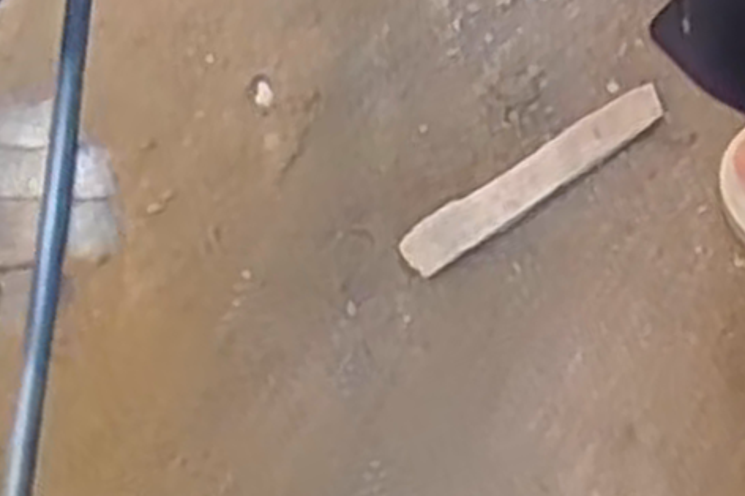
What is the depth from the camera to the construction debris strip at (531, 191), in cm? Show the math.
Opposite edges: (405, 262), (658, 97)
Actual size parallel to the image plane ~ 14.6 cm
Size in pixels = sqrt((658 - 405)**2 + (262 - 97)**2) = 302 px
Focal length ~ 1260 px
Depth = focal length * actual size / size in pixels = 1260 * 14.6 / 302 = 60.9 cm
